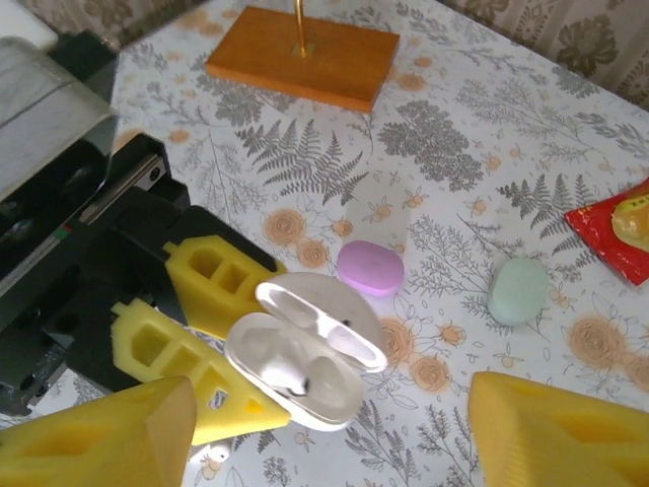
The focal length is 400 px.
- Would you say the closed pale green case at pixel (517, 289) is left or right of the gripper?
- Right
- whats the distance to the red packet at pixel (619, 228) from the gripper fingers
- About 14.9in
- If you want to line up with the closed purple case at pixel (370, 266), is it a left or a right move?
- Right
- Given the gripper's current pointing direction, how far ahead of the fingertips is the closed purple case at pixel (370, 266)?
- About 9.1in
